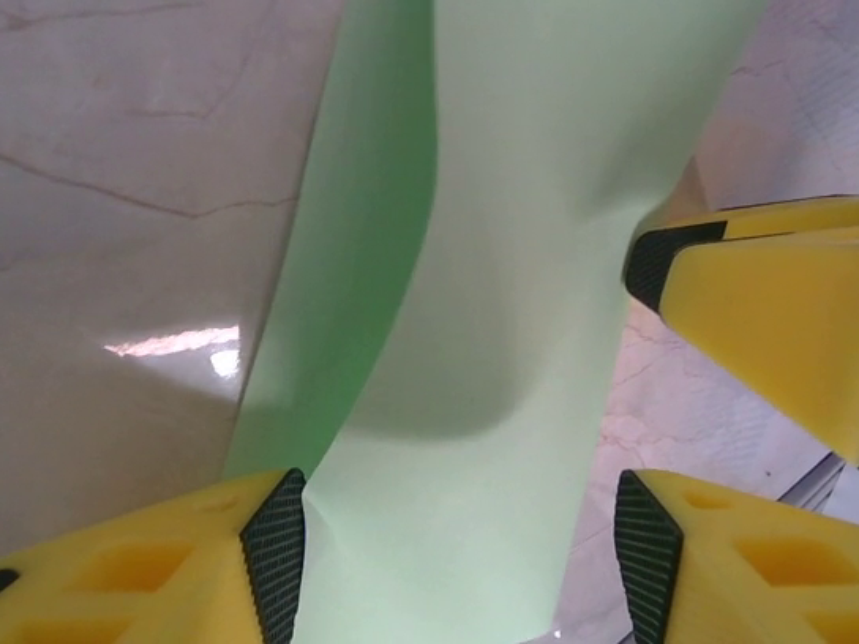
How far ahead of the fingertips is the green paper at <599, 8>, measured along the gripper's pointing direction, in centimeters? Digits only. 4.9
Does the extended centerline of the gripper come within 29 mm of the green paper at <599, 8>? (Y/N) N.
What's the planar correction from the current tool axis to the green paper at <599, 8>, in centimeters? 2.5 right, 6.6 up
